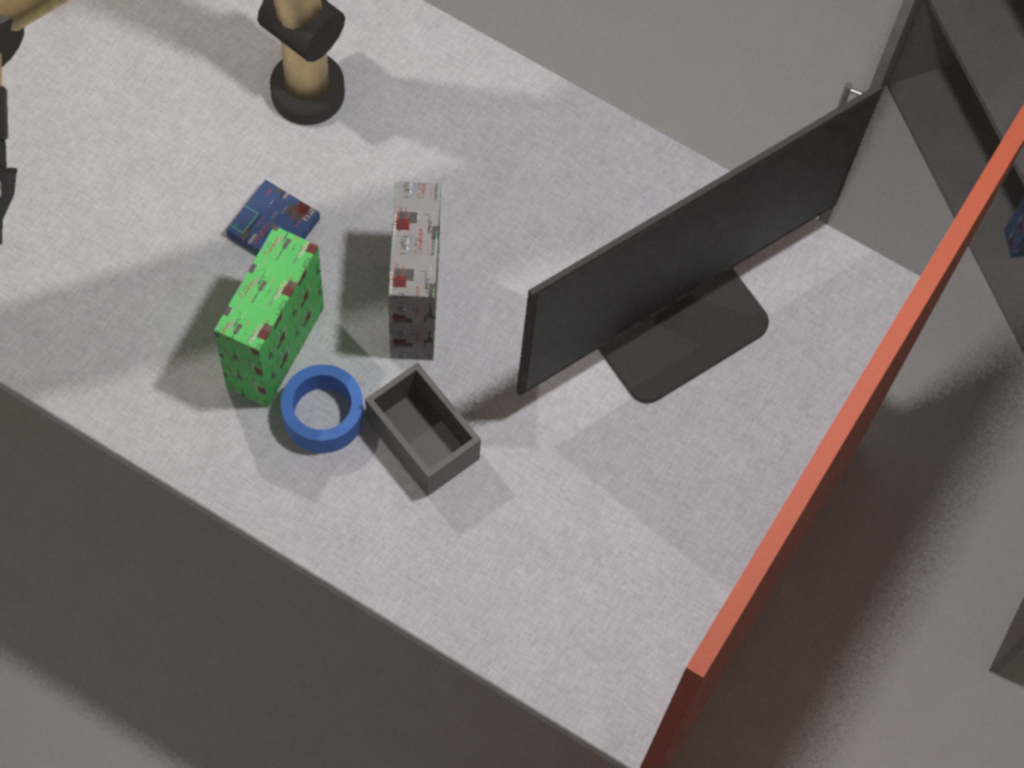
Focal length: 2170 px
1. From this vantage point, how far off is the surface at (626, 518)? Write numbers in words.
Two hundred eighty-one centimetres
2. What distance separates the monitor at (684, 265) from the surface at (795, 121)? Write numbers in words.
One hundred twelve centimetres
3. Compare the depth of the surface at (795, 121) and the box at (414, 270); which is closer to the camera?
The box at (414, 270)
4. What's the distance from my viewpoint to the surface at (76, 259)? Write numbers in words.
Two hundred ninety-one centimetres
